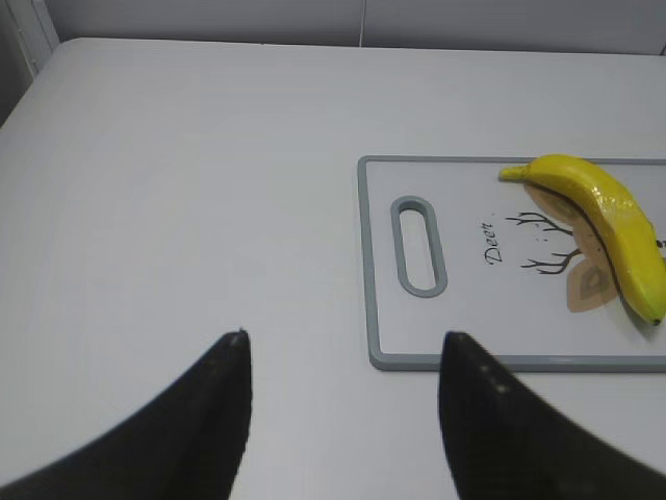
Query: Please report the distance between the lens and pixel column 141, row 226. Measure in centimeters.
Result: 46.2 cm
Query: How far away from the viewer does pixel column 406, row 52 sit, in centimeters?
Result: 66.5 cm
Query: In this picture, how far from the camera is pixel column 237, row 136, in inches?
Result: 21.6 in
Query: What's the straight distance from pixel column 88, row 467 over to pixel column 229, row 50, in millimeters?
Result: 664 mm
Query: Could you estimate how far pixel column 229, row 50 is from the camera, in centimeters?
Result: 66.5 cm
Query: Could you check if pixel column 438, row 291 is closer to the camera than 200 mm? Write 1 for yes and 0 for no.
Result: 0
